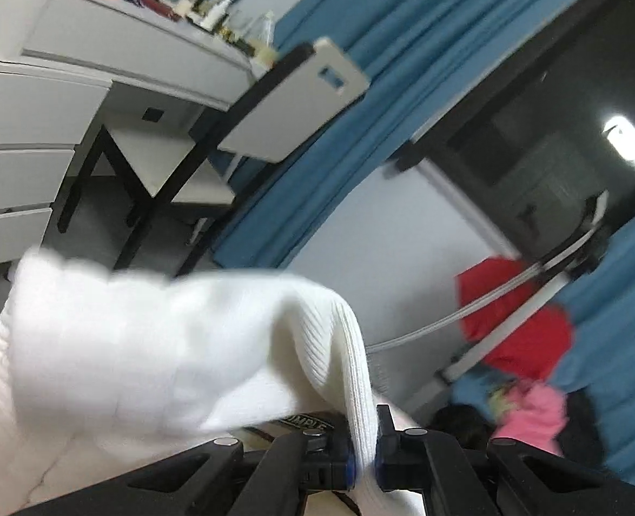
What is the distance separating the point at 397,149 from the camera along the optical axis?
1544 millimetres

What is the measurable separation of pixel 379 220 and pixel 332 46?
0.87m

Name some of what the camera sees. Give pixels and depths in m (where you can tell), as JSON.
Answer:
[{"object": "chair", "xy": [231, 124], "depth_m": 0.917}, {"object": "white knit garment", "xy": [156, 340]}, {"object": "dark window", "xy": [577, 118]}]

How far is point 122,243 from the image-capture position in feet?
4.64

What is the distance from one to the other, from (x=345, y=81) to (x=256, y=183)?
43.5 cm

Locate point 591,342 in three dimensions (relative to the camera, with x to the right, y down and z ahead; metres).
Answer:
(1.034, 0.291, 1.260)

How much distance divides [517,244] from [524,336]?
522 mm

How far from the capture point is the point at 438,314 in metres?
1.56

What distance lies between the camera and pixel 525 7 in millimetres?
1222

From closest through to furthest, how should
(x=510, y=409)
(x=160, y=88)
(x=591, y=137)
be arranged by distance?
(x=160, y=88)
(x=510, y=409)
(x=591, y=137)

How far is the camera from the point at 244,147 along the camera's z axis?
40.55 inches

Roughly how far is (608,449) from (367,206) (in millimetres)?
1485

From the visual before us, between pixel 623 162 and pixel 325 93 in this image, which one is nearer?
pixel 325 93

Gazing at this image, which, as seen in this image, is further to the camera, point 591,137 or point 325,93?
point 591,137

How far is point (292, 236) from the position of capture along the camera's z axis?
5.451 ft

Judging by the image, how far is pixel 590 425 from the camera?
1.16 m

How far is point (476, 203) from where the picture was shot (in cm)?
154.3

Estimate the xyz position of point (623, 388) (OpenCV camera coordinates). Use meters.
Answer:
(1.239, 0.492, 1.242)
